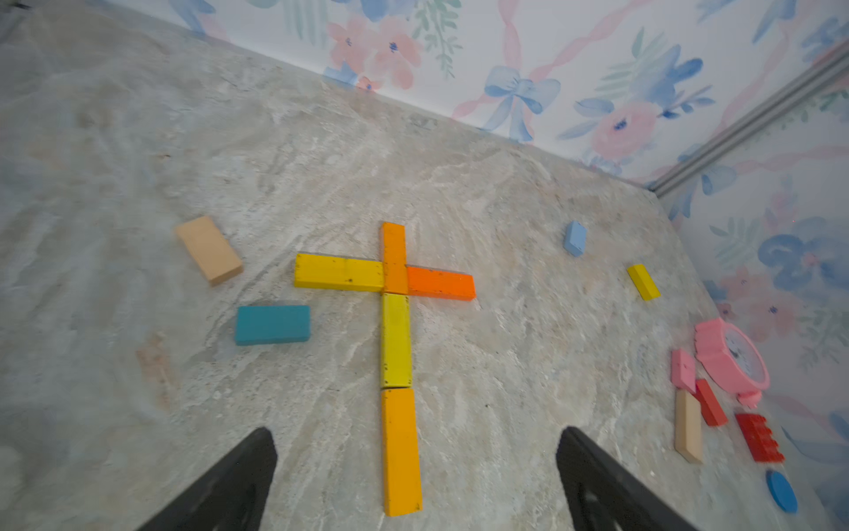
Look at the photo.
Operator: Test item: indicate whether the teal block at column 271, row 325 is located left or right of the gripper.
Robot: left
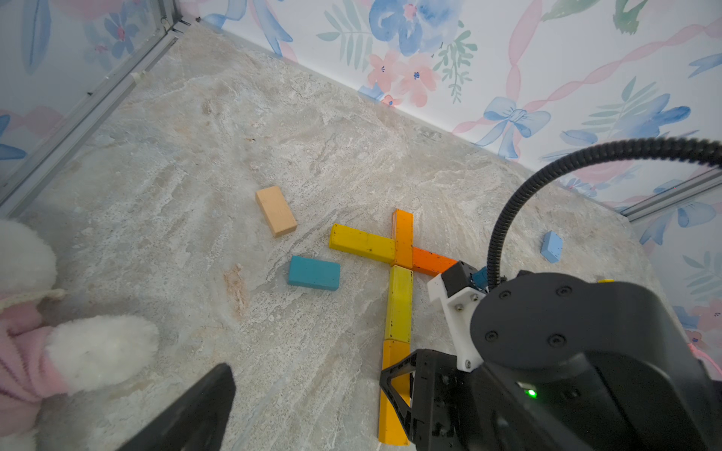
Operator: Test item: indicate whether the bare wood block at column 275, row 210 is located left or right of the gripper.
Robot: left
